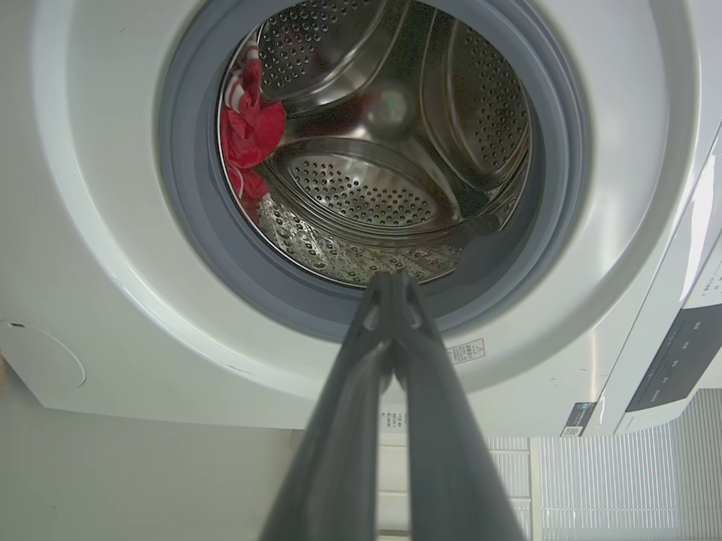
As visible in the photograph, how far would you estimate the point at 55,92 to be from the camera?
285mm

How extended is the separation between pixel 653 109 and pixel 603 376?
0.874ft

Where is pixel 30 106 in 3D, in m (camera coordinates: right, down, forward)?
(-0.241, -0.120, 0.280)

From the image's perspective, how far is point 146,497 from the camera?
76.9cm

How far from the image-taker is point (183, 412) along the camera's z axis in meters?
0.479

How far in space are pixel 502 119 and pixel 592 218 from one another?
372 mm

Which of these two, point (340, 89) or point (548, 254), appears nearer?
point (548, 254)

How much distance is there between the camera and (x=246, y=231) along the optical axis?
41.8 cm

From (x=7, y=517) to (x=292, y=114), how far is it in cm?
69.7

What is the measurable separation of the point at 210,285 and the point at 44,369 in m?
0.263

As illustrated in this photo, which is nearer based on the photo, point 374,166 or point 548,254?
point 548,254

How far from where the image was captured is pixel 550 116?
0.814ft

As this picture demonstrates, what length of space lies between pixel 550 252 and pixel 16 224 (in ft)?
1.549

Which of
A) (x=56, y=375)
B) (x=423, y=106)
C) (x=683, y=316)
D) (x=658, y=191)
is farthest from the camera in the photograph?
(x=423, y=106)

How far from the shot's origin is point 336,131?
0.651m

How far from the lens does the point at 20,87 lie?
274 millimetres

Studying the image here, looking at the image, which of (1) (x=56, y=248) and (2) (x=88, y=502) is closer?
(1) (x=56, y=248)

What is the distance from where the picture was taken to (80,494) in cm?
61.8

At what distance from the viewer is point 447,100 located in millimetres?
593

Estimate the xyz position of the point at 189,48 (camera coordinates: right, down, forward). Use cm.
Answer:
(-11.9, -15.5, 26.3)

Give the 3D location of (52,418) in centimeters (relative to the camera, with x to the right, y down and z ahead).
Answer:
(-45.1, 21.7, 57.5)

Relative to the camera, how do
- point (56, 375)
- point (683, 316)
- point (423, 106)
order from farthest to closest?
point (423, 106) → point (56, 375) → point (683, 316)

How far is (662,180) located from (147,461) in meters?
0.946
